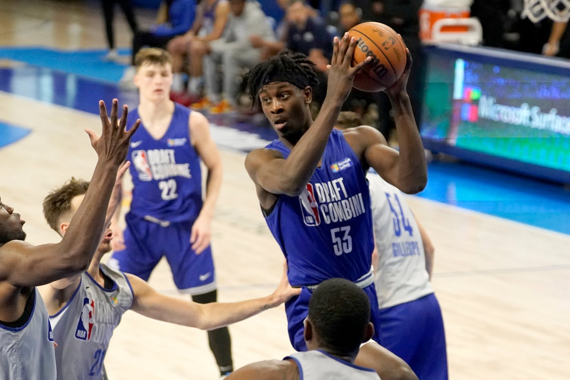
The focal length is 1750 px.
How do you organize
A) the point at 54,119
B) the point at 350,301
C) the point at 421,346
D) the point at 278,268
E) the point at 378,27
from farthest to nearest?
the point at 54,119, the point at 278,268, the point at 421,346, the point at 378,27, the point at 350,301

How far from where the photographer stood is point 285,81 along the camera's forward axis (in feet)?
23.4

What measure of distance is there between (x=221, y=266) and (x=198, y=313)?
7.26 meters

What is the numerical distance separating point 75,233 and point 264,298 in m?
2.29

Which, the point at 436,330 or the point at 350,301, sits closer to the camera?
the point at 350,301

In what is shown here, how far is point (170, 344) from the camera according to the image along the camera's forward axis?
11852mm

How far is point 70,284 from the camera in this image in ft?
23.0

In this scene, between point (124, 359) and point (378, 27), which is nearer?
point (378, 27)

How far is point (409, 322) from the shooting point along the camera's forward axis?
8023mm

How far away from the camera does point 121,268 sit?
10.9m

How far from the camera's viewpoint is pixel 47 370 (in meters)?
5.97

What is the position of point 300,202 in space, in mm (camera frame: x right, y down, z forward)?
(65, 51, 7141)

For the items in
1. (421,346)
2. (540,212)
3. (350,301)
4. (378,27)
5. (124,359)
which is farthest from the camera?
(540,212)

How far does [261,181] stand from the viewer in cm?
689

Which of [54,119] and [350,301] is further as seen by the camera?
[54,119]

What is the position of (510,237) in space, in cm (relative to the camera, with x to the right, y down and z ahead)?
(215, 45, 1669)

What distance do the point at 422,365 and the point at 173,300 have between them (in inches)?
48.5

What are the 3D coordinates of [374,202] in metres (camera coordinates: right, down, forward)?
(0.42, 0.06, 8.20)

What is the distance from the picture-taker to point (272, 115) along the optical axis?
7.11 metres

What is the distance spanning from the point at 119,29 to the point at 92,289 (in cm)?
3793

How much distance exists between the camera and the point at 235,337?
1209 centimetres

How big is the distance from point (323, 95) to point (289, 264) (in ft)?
50.3

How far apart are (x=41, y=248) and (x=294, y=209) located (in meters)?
2.02
